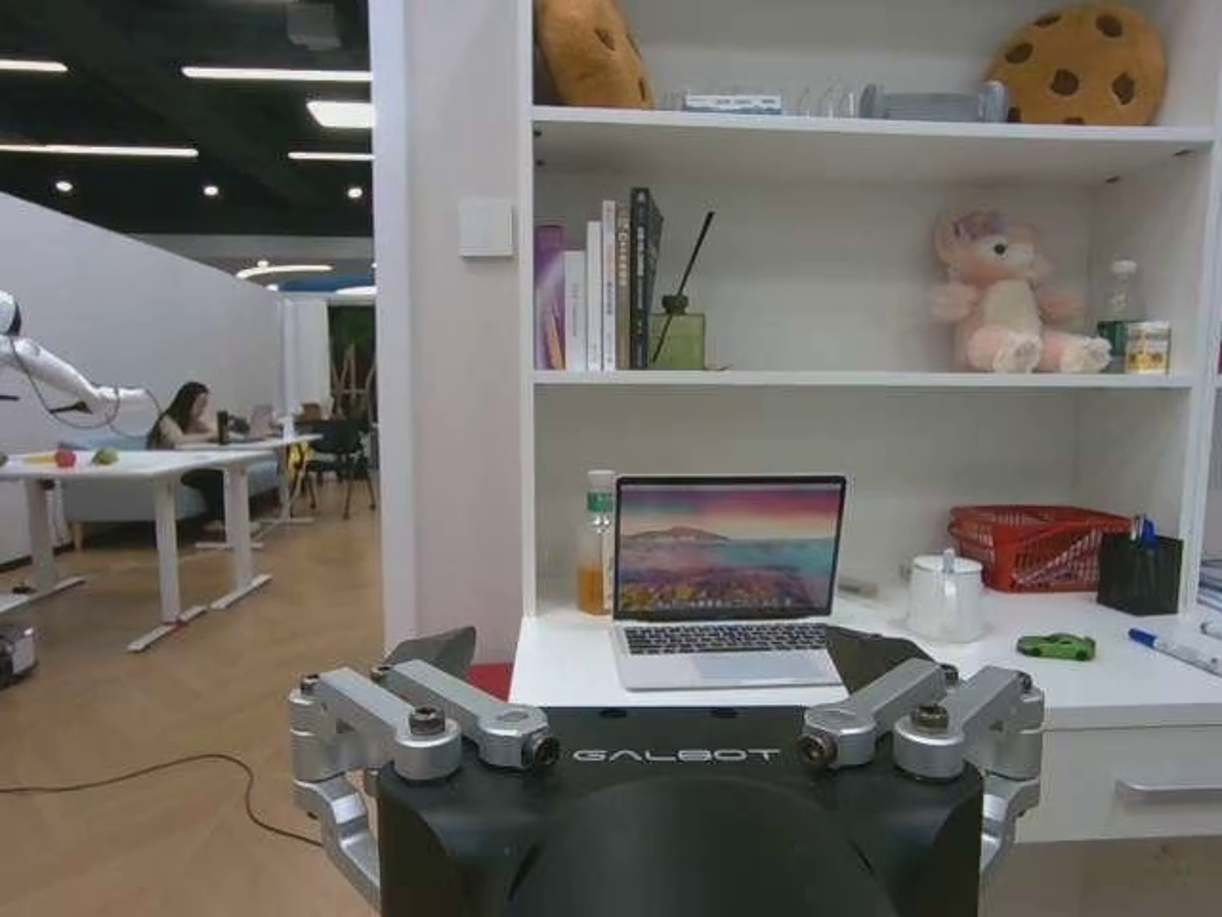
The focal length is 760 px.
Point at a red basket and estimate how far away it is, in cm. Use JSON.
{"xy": [1033, 549], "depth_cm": 117.2}
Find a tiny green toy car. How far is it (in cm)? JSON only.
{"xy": [1058, 644], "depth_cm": 89.7}
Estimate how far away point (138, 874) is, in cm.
166.2
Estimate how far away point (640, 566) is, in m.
0.981
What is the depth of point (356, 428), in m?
5.839
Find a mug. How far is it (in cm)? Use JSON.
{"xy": [948, 583], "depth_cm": 94.8}
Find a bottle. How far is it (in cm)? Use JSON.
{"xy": [596, 539], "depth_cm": 106.3}
